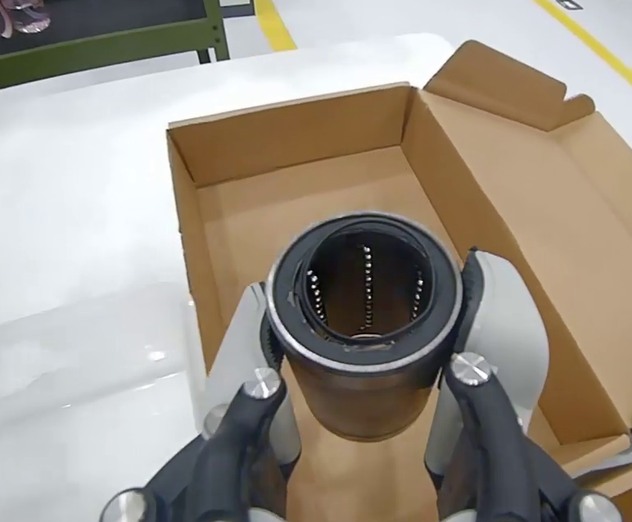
**Question:** distance camera the green shelf seen at column 121, row 0
**Answer:** About 94.7 centimetres.

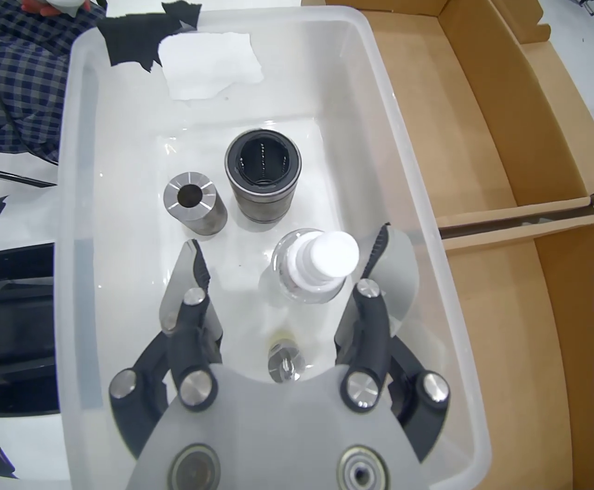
**Question:** distance camera the surface at column 324, row 140
**Answer:** About 23.3 centimetres.

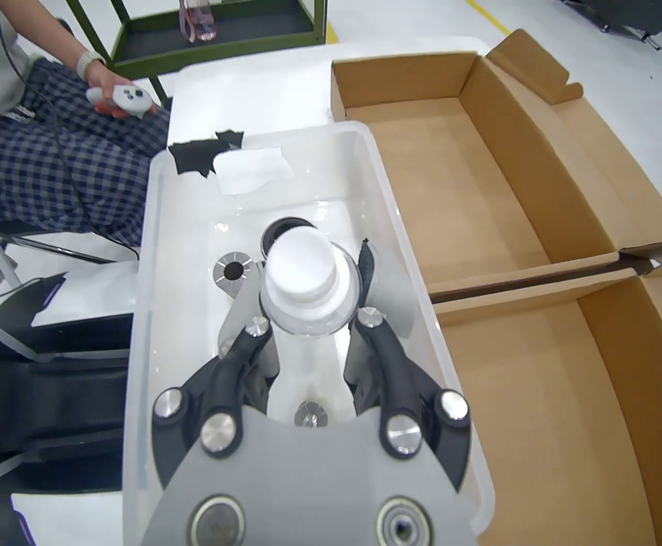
**Question:** distance camera the surface at column 118, row 350
**Answer:** About 57.6 centimetres.

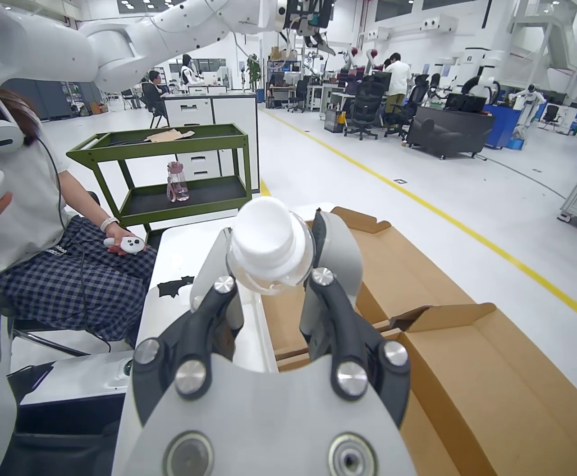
**Question:** distance camera the surface at column 383, row 92
**Answer:** About 379.1 centimetres.

